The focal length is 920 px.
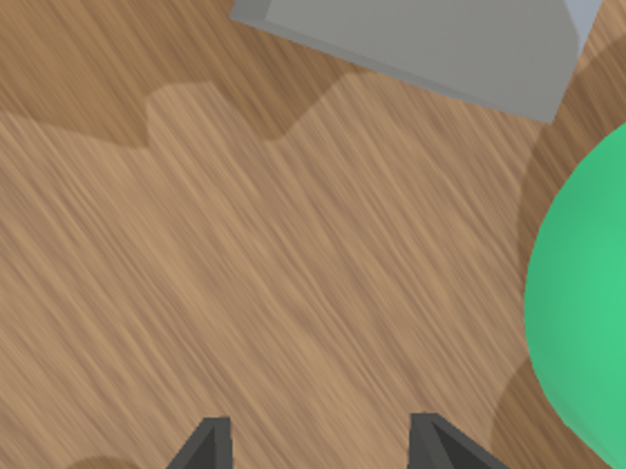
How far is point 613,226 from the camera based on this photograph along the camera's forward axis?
0.644 ft

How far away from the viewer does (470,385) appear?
22.9cm

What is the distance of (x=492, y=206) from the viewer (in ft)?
0.72

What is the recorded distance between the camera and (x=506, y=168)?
21.8 cm

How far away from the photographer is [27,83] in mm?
192

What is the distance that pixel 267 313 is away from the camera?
215mm

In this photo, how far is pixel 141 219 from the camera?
20.4 cm
